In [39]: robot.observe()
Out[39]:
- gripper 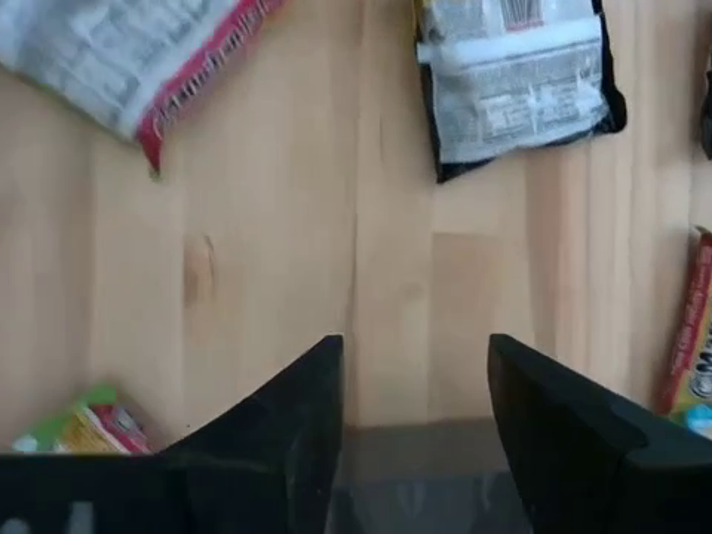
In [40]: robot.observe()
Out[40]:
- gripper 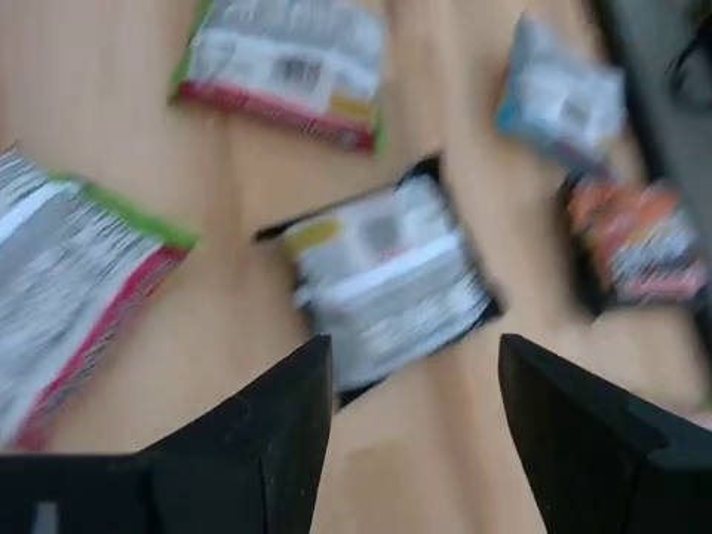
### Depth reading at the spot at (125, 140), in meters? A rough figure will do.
0.30 meters.

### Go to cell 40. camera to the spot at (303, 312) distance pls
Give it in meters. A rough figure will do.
That's 0.31 meters.

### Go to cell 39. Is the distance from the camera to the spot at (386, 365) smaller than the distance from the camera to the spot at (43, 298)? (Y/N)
N

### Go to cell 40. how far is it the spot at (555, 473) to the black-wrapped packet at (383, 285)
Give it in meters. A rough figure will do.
Looks like 0.21 meters.

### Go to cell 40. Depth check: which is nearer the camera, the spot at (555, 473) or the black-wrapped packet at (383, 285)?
The spot at (555, 473) is closest.

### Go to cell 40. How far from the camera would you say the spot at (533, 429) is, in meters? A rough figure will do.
Looks like 0.09 meters.

